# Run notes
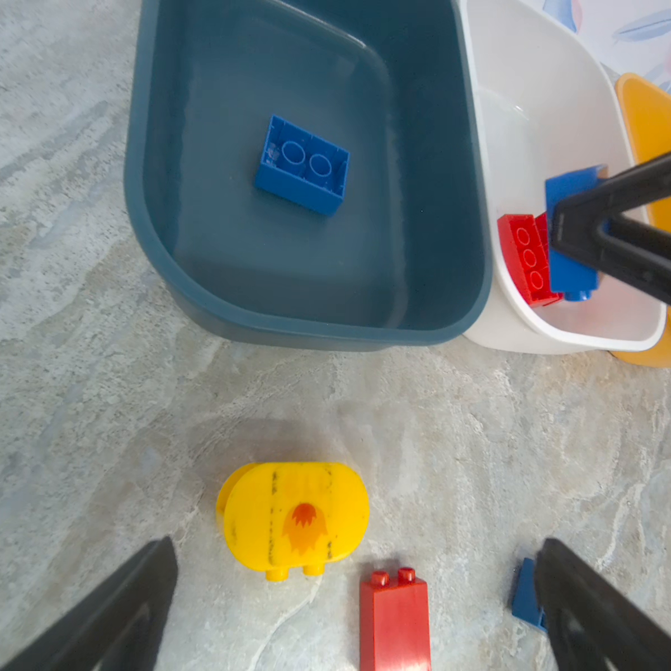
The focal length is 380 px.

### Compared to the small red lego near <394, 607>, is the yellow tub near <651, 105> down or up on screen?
up

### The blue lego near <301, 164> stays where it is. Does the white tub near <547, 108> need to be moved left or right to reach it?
left

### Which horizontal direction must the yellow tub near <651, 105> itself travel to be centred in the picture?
left

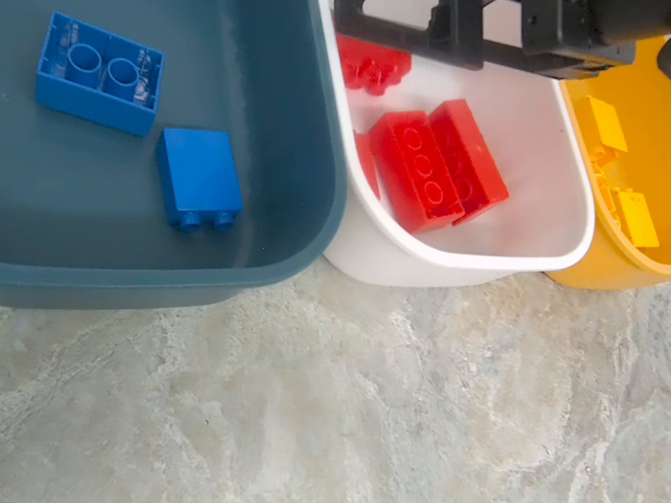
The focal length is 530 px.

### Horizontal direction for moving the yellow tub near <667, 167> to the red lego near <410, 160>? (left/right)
left

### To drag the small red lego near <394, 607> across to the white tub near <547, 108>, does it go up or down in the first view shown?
up

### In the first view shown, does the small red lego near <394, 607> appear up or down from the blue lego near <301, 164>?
down

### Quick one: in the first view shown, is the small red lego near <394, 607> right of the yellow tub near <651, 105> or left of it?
left

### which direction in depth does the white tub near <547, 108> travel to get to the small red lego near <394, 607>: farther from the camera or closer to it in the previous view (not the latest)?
closer

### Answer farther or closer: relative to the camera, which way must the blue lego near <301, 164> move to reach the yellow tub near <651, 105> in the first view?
farther

